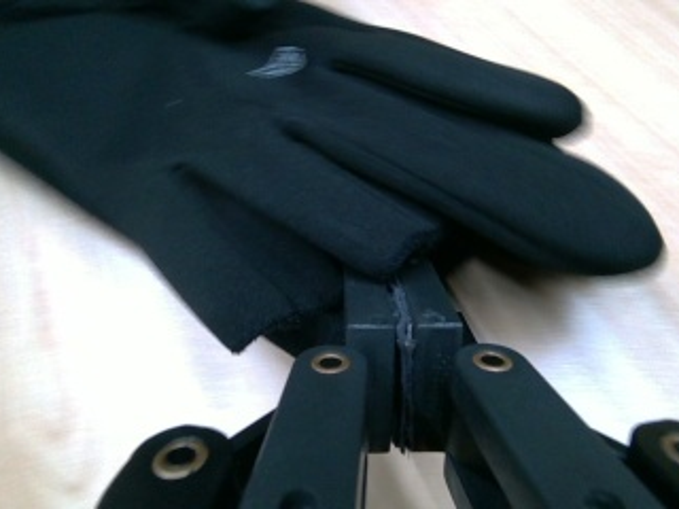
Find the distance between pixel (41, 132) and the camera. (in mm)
140mm

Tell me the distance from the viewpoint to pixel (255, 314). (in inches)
3.7in

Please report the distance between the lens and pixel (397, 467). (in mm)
98mm

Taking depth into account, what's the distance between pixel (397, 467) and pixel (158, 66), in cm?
14.6cm

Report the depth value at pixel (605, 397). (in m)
0.104m

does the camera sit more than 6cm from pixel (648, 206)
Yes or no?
Yes

